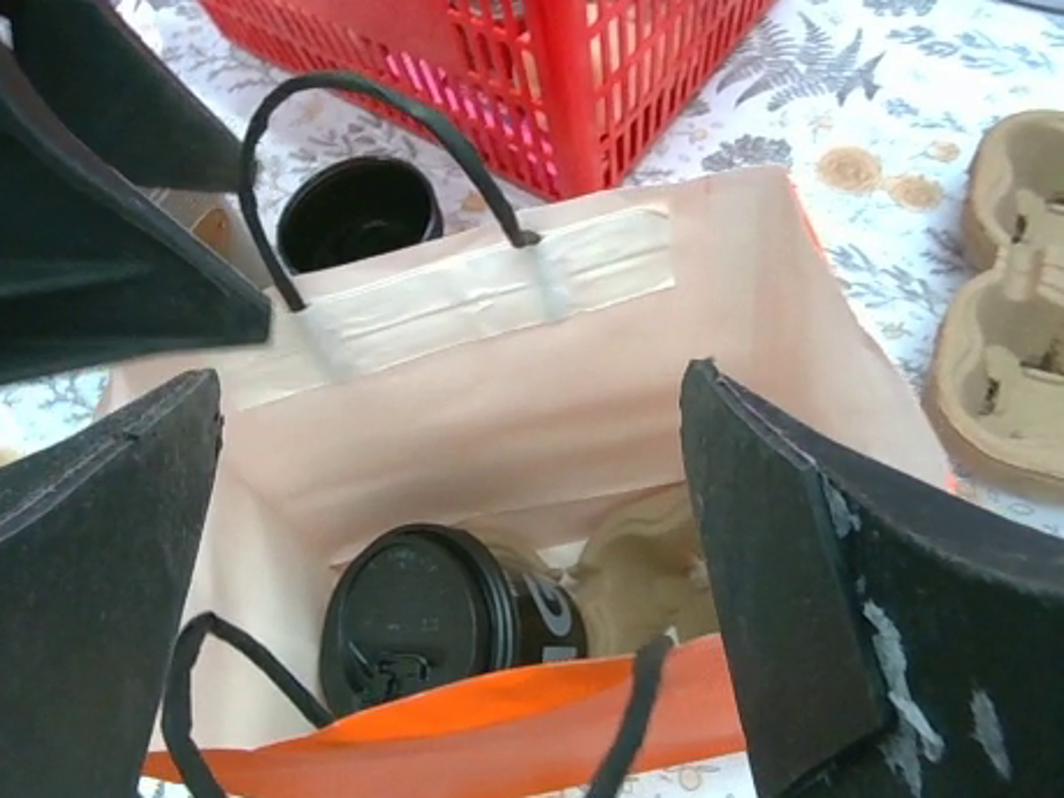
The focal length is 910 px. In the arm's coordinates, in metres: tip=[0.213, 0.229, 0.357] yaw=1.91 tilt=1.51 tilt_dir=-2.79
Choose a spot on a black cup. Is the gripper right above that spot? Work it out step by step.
Black cup: pixel (427, 613)
Spot straight below the gripper: (622, 748)
Error right in the picture ~ -0.059 m
Error up in the picture ~ 0.026 m
Picture right, in the arm's axes = (cos(yaw), sin(yaw)) = (cos(1.91), sin(1.91)) = (-0.333, 0.943)
Picture up, in the arm's axes = (-sin(yaw), cos(yaw)) = (-0.943, -0.333)
Move = error right * picture right + error up * picture up = -0.059 * (-0.333, 0.943) + 0.026 * (-0.943, -0.333) = (-0.005, -0.064) m
Goal = tip + move = (0.213, 0.229) + (-0.005, -0.064) = (0.208, 0.165) m
Length of the move = sqrt((-0.005)**2 + (-0.064)**2) = 0.064 m
Lined up (within 0.02 m)? 0.064 >= 0.02, so no
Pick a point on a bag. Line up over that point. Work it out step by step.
Bag: pixel (481, 379)
Spot straight below the gripper: (622, 748)
Error right in the picture ~ -0.024 m
Error up in the picture ~ 0.088 m
Picture right, in the arm's axes = (cos(yaw), sin(yaw)) = (cos(1.91), sin(1.91)) = (-0.333, 0.943)
Picture up, in the arm's axes = (-sin(yaw), cos(yaw)) = (-0.943, -0.333)
Move = error right * picture right + error up * picture up = -0.024 * (-0.333, 0.943) + 0.088 * (-0.943, -0.333) = (-0.075, -0.052) m
Goal = tip + move = (0.213, 0.229) + (-0.075, -0.052) = (0.138, 0.177) m
Length of the move = sqrt((-0.075)**2 + (-0.052)**2) = 0.091 m
Lined up before moving (within 0.02 m)? 0.091 >= 0.02, so no
